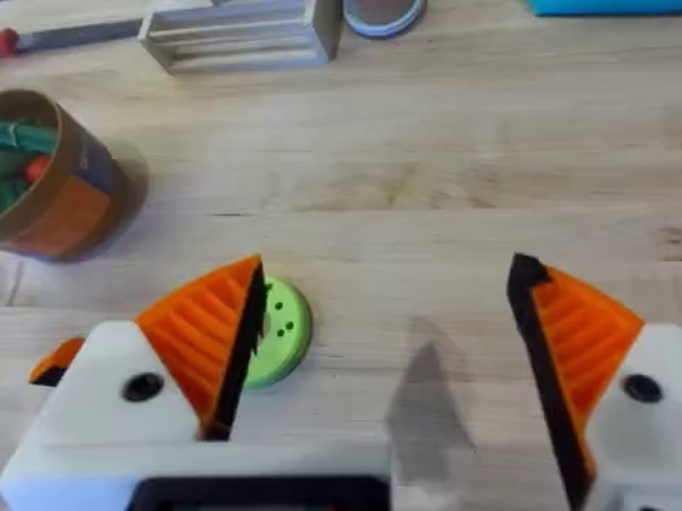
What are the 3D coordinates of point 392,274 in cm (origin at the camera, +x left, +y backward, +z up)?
(-4.1, -41.1, -1.5)

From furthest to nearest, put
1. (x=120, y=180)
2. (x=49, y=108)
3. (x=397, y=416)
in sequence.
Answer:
(x=120, y=180) > (x=49, y=108) > (x=397, y=416)

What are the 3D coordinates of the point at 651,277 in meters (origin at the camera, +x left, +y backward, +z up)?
(-0.219, -0.352, -0.016)

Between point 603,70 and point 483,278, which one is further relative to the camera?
point 603,70

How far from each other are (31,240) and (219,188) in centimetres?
15.7

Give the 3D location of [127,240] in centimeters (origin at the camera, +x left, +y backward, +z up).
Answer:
(19.8, -50.0, 1.4)

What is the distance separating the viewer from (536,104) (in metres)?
0.43

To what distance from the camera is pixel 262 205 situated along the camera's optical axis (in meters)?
0.47

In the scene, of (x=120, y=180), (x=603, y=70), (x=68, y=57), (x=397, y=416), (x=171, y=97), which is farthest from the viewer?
(x=68, y=57)

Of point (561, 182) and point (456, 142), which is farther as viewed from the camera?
point (456, 142)

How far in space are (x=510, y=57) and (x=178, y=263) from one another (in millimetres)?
348

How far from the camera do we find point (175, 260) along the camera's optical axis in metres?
0.48

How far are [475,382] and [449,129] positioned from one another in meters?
0.21

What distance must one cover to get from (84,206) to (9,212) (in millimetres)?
59

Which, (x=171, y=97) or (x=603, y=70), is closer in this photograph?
(x=603, y=70)

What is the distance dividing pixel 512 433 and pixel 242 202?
296 mm

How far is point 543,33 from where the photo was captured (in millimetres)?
450

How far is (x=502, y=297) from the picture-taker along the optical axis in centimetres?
37.8

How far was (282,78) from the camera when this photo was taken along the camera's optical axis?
20.40 inches

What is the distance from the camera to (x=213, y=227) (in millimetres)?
477

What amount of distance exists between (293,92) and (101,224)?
21.6 centimetres

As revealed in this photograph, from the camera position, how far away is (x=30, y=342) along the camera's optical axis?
1.601 ft

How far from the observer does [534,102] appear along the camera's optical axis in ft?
1.41
